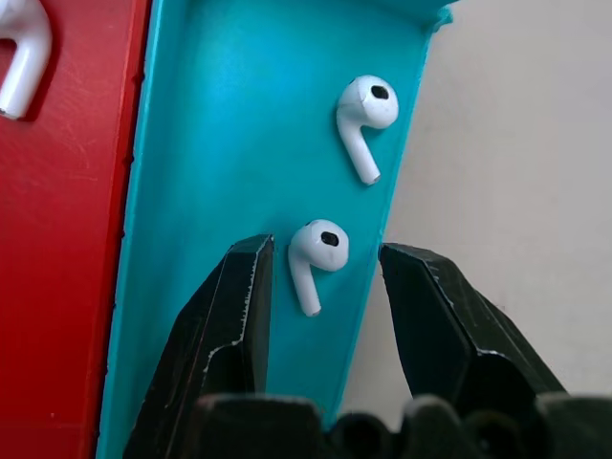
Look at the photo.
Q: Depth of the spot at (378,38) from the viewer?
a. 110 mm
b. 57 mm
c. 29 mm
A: a
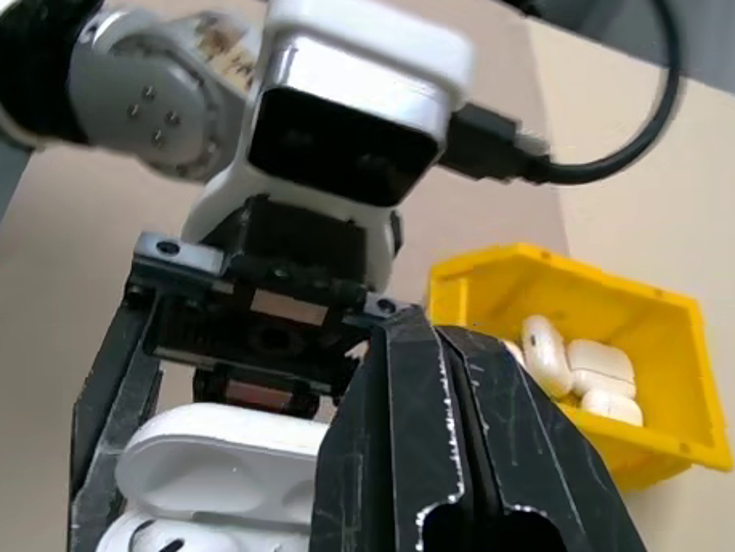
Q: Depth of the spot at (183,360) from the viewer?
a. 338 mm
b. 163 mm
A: b
